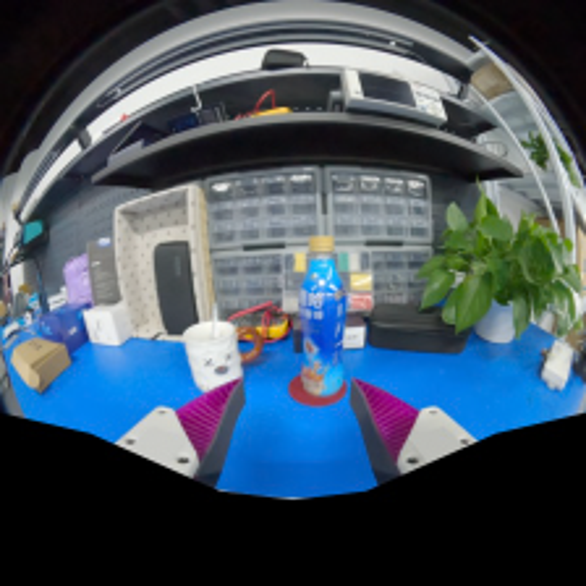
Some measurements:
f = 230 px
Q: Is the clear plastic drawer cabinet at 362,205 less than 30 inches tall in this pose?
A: yes
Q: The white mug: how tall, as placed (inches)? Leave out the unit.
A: 3.8
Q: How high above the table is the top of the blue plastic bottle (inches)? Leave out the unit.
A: 8.4
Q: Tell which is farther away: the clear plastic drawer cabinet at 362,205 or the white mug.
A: clear plastic drawer cabinet
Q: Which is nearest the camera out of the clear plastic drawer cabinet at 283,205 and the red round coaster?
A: red round coaster
